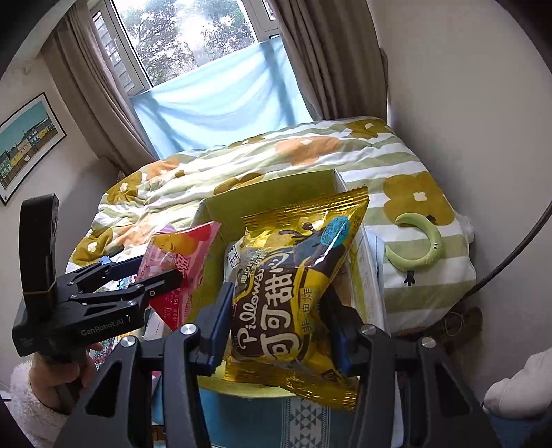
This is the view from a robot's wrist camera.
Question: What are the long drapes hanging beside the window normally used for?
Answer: Blocking light and giving privacy

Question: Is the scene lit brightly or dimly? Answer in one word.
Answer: Brightly

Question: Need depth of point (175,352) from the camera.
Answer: 2.4 inches

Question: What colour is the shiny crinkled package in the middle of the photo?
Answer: The shiny package is mostly gold.

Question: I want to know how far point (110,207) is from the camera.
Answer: 39.4 inches

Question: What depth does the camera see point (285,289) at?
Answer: 3.7 inches

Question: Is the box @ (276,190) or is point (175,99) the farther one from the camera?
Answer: point (175,99)

